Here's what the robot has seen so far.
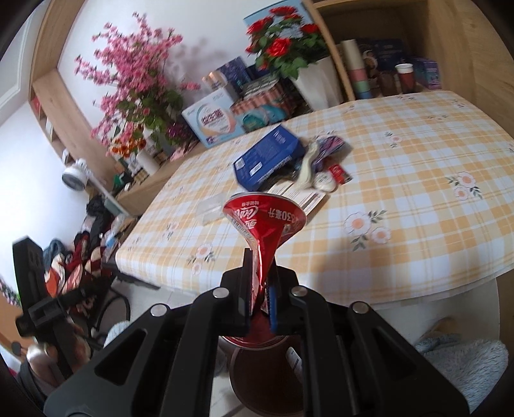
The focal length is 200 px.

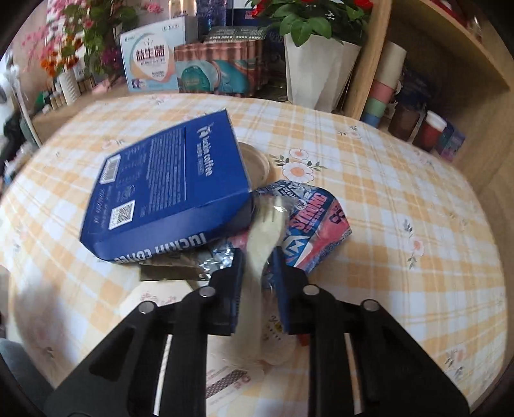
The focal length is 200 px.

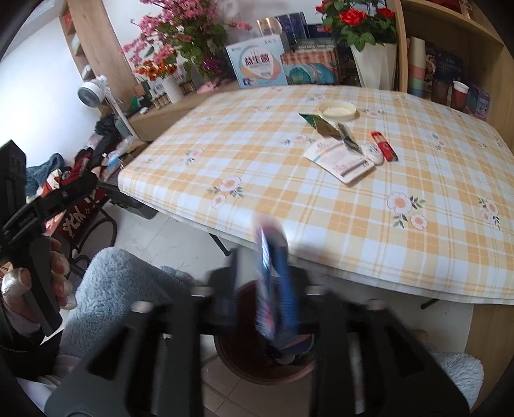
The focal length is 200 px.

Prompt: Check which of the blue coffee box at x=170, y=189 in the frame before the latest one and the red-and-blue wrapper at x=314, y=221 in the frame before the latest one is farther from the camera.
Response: The red-and-blue wrapper

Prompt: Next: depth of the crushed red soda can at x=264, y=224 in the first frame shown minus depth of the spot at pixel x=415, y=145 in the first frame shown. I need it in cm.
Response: -17.8 centimeters

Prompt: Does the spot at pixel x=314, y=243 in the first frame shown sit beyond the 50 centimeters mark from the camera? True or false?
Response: False

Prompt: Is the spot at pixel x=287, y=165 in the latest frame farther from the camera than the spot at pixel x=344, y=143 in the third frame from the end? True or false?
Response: False

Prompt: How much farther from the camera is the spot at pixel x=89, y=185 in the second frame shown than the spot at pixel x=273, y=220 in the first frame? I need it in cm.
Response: 9.4 centimeters

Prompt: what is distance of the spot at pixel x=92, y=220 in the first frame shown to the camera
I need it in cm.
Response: 144.4 centimeters

